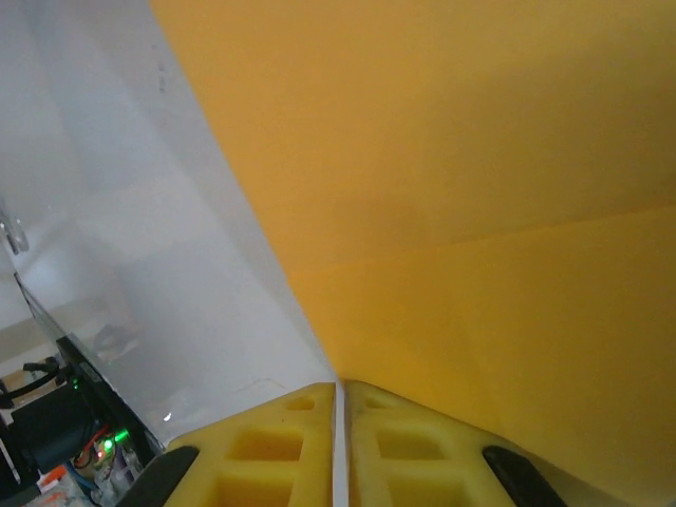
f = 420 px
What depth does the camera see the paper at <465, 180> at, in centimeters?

5.6 cm.

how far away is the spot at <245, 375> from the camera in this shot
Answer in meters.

0.135 m.

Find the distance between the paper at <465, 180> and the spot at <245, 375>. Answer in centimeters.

10.4 cm.

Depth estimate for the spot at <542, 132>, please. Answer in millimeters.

47 mm.

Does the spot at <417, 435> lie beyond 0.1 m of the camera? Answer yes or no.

No.

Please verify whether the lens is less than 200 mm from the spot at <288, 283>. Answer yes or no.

Yes.

